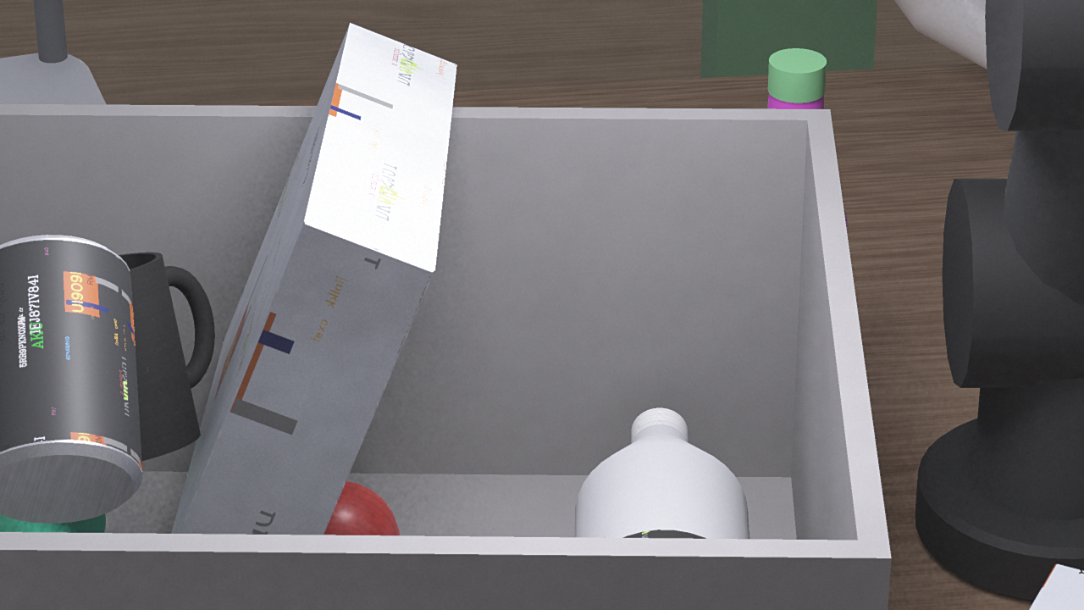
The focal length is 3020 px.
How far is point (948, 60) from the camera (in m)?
3.989
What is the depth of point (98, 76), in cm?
395.6
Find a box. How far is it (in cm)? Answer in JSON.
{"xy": [326, 297], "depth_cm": 126.6}
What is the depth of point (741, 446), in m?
1.637
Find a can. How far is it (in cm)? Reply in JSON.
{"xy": [66, 380], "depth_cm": 130.2}
